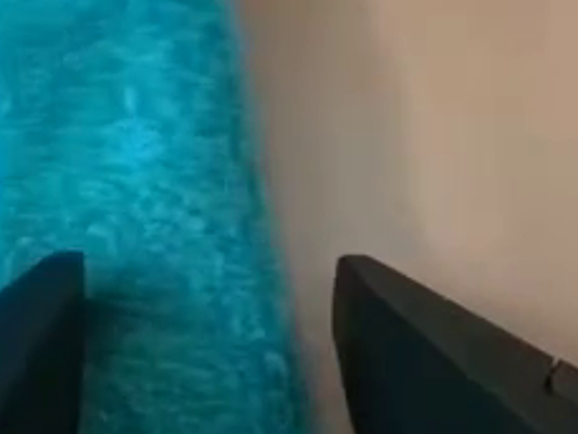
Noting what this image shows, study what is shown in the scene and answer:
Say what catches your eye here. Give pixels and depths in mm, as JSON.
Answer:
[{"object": "folded strip", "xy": [170, 374], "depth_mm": 112}]

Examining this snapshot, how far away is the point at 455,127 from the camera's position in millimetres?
123

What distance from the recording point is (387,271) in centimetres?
10.5

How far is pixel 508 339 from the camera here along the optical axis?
0.087 m

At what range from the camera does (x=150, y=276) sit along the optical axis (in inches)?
4.56

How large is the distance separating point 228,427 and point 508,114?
59 mm

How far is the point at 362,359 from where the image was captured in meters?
0.099

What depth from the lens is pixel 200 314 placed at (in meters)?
0.114

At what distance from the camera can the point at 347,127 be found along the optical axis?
0.409ft

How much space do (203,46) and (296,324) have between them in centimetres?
4.5

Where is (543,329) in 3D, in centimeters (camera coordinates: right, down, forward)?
(3.2, 1.4, 11.3)

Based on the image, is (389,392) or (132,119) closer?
(389,392)

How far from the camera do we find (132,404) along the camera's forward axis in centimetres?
11.0

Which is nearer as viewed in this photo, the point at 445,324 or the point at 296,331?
the point at 445,324

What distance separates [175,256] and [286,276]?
0.055 feet

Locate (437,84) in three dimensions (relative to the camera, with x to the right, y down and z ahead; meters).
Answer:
(0.021, -0.020, 0.125)

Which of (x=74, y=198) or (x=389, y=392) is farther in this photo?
(x=74, y=198)
